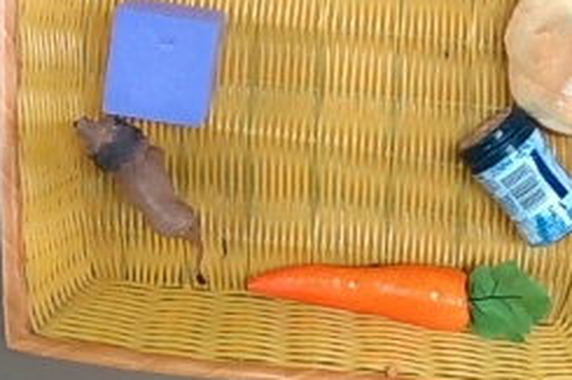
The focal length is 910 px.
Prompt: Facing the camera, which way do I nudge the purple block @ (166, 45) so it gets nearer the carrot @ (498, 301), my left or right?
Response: left

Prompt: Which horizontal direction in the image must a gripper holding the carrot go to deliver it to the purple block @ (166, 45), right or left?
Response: left

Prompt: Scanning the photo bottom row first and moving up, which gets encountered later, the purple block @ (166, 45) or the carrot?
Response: the purple block

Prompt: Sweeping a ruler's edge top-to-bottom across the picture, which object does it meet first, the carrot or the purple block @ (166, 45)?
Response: the purple block

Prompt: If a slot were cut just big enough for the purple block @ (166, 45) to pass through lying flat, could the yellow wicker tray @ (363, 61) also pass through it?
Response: no

